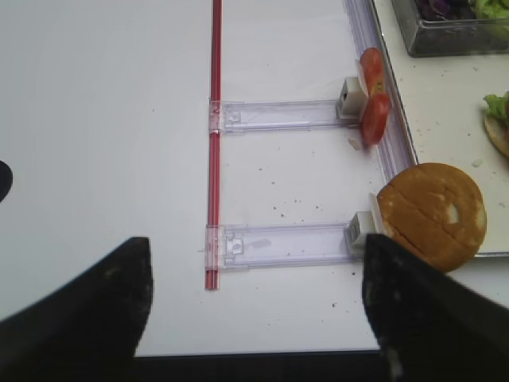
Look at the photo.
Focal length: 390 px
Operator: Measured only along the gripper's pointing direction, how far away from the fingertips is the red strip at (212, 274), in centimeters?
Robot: About 17.1 cm.
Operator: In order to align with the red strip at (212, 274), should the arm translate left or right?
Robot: Left, as far as I can tell.
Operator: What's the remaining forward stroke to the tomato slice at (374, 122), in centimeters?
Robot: Around 23.4 cm to go.
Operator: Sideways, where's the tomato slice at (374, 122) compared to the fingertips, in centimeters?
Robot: Roughly 10.6 cm right.
